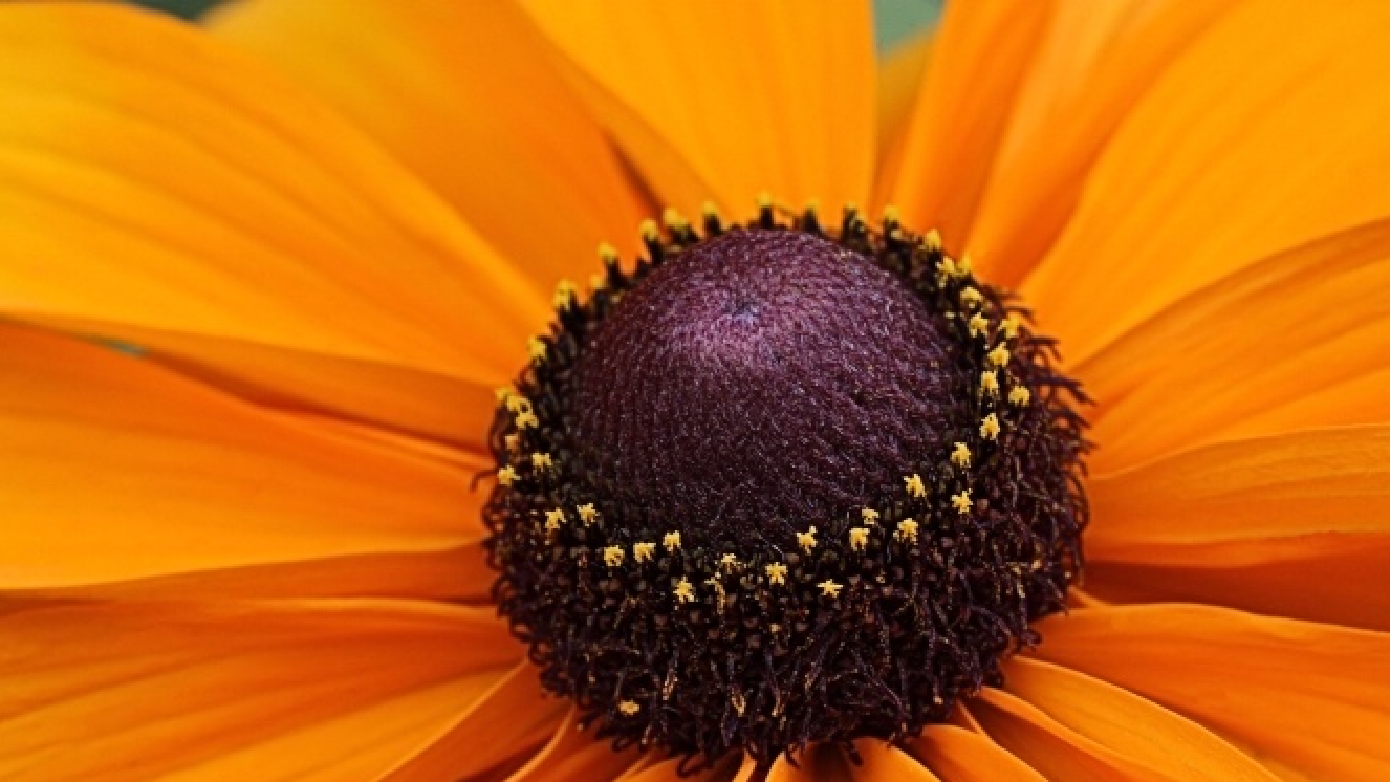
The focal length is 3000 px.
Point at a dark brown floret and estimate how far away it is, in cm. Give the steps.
Position in the image: (783, 489)
Edge pixels: (493, 565), (1076, 414)
Size in pixels = √((1076 − 493)² + (565 − 414)²) = 602 px
Physical size ≈ 2.0 cm
Depth = focal length × physical size / size in pixels = 3000 × 2.0 / 602 = 10.0 cm
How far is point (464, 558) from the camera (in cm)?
10.9
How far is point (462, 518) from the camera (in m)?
0.110
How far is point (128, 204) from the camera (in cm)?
11.3
